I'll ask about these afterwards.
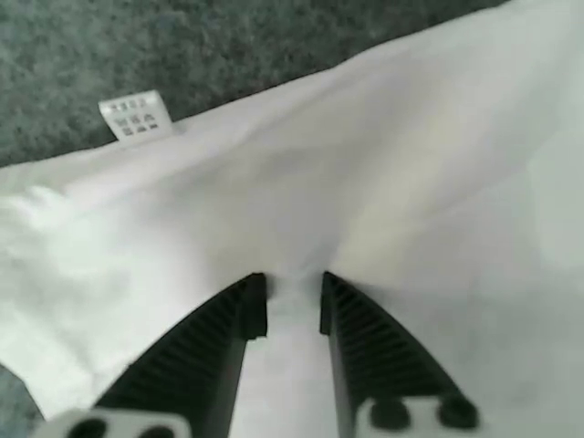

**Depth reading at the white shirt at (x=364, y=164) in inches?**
5

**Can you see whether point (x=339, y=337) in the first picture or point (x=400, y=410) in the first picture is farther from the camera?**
point (x=339, y=337) in the first picture

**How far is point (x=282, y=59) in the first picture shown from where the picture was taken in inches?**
4

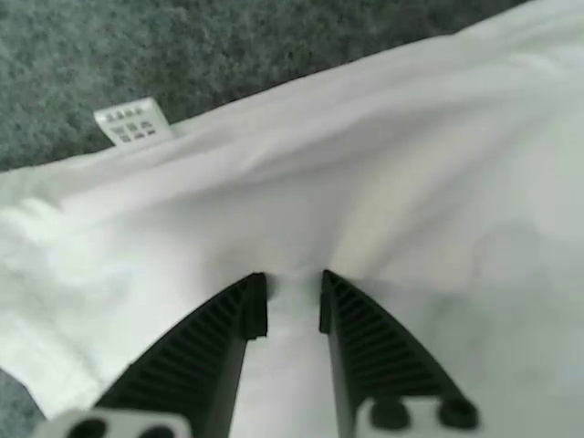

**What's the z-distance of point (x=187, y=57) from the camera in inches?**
4

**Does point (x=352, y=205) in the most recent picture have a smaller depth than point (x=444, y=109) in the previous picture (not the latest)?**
No

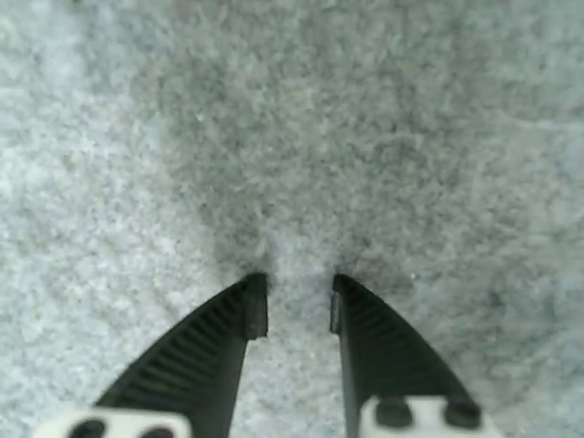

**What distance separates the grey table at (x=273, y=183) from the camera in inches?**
4

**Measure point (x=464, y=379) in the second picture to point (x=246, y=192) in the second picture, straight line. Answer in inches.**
4

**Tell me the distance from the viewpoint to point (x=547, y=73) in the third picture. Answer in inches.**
4

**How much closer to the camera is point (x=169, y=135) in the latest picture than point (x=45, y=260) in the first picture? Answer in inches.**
1

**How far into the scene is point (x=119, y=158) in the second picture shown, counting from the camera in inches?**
5

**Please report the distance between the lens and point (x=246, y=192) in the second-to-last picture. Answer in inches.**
5

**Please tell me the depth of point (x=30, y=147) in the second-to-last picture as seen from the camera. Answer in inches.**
4

